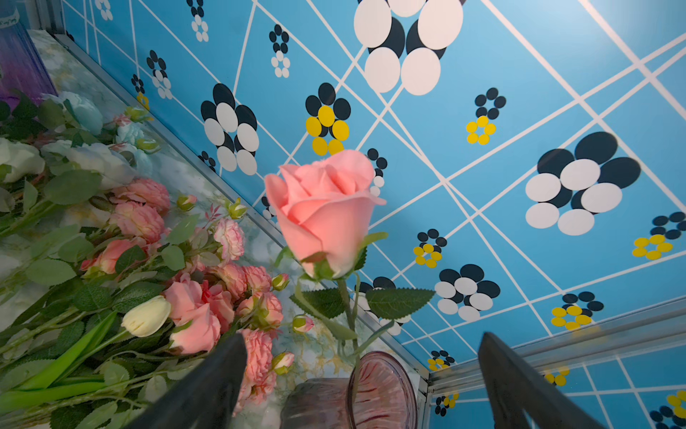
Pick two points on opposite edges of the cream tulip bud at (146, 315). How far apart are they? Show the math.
Physical span ≈ 3.6 cm
Edge pixels: (137, 305), (158, 328)
Span in the image = √((158 - 137)² + (328 - 305)²) = 31 px
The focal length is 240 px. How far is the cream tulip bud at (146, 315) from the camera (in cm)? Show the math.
Depth = focal length × physical span / span in the image = 240 × 3.6 / 31 = 27.9 cm
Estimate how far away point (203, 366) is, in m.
0.074
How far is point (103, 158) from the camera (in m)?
0.354
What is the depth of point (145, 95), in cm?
55.4
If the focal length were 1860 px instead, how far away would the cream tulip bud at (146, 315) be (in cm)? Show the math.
Depth = focal length × physical span / span in the image = 1860 × 3.6 / 31 = 216.0 cm
